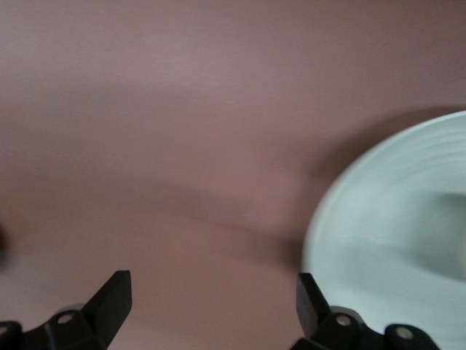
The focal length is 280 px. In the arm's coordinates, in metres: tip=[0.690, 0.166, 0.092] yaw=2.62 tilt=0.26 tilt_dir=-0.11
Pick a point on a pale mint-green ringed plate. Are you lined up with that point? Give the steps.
Pale mint-green ringed plate: at (384, 254)
Spot straight below the gripper: (246, 220)
Gap right in the image ≈ 0.113 m
Gap up in the image ≈ -0.018 m
Image right, in the arm's axes = (cos(yaw), sin(yaw)) = (cos(2.62), sin(2.62)) = (-0.867, 0.498)
Image up, in the arm's axes = (-sin(yaw), cos(yaw)) = (-0.498, -0.867)
Move = gap right × image right + gap up × image up = 0.113 × (-0.867, 0.498) + (-0.018) × (-0.498, -0.867) = (-0.089, 0.072) m
New position = tip + move = (0.690, 0.166) + (-0.089, 0.072) = (0.601, 0.238) m
Distance to move = √((-0.089)² + 0.072²) = 0.114 m
Lined up (within 0.02 m)? 0.114 ≥ 0.02, so no
